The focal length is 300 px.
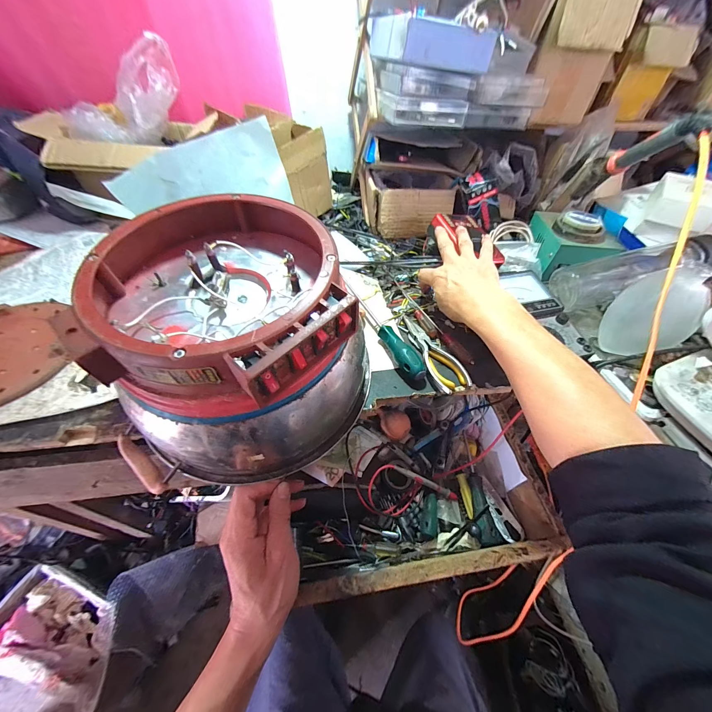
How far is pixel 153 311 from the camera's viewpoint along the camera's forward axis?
27.0 centimetres

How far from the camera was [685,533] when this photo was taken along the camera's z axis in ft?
0.575

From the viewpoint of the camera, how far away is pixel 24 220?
599mm

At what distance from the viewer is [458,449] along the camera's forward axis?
50.6 centimetres

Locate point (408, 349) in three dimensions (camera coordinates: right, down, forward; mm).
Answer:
(72, -8, 406)

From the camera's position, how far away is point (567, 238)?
0.492 metres

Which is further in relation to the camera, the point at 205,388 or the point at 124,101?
the point at 124,101

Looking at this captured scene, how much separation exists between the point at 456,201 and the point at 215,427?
1.837 feet

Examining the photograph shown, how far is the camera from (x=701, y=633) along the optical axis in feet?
0.483

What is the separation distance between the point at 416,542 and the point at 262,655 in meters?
0.245

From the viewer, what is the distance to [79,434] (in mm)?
351

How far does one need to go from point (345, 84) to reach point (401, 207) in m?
0.387

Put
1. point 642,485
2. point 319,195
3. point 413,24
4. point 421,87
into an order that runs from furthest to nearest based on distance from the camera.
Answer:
point 319,195 → point 421,87 → point 413,24 → point 642,485

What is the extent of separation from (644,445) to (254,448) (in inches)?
12.90

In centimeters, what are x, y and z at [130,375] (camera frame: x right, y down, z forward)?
(-17.1, 1.5, 22.7)

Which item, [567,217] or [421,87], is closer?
[421,87]

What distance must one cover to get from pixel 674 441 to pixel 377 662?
2.971 feet

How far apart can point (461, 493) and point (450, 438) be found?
89 millimetres

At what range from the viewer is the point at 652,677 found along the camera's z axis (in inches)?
6.01

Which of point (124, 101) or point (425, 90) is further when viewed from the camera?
point (124, 101)

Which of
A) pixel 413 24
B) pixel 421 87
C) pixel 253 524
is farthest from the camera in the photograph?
pixel 421 87

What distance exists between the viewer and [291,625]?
1.595 feet

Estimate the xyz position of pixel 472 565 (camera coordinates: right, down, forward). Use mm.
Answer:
(133, 240, 341)
